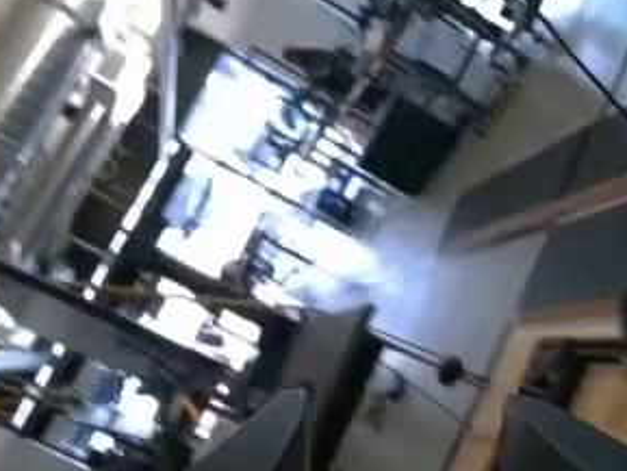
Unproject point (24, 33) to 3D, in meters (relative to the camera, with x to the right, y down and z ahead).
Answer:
(-1.584, -1.103, 4.063)

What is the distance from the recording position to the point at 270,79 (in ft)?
15.952

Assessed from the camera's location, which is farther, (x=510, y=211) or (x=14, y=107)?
(x=14, y=107)

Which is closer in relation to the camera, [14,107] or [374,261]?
[14,107]

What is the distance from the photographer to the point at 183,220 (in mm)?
4771

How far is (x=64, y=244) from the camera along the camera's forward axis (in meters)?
4.747

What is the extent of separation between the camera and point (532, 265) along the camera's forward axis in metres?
2.825

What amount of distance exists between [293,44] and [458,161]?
1353mm

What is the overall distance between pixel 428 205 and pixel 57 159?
2.435 meters

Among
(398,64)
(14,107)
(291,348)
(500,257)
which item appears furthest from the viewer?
(398,64)

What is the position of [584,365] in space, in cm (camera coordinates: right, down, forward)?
(26.5, 12.7, 66.9)

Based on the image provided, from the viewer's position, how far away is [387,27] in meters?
4.623

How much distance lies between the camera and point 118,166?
483.3cm

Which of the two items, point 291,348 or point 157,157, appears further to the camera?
point 157,157

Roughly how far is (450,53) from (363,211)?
1.159m

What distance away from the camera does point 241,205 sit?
4.811m

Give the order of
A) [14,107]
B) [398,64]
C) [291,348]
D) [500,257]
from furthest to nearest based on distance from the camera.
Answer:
[398,64]
[14,107]
[500,257]
[291,348]

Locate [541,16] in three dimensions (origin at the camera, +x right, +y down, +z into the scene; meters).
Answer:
(1.381, -1.317, 4.313)

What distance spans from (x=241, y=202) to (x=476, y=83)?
1715 millimetres

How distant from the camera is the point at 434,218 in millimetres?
4479

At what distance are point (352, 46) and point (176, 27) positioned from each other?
1.165m

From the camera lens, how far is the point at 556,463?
3.10 inches

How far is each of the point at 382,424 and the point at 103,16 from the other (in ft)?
9.688
